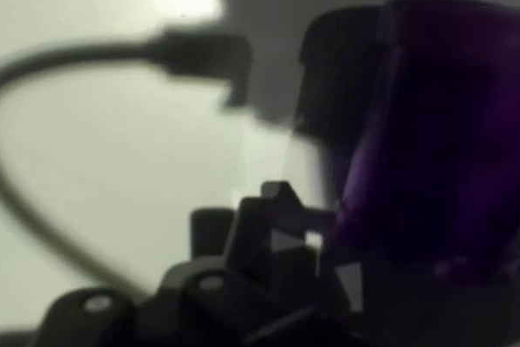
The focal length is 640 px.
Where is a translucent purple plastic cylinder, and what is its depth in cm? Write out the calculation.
Location: (450, 129)
Opposite edges: (423, 267), (485, 3)
Apparent size = sqrt((485 - 423)^2 + (267 - 3)^2) = 271 px
True size: about 5.8 cm
Distance from the camera = focal length * true size / apparent size = 640 * 5.8 / 271 = 13.7 cm
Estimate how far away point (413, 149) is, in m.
0.138
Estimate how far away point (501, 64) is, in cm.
13.1
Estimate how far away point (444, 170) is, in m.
0.137
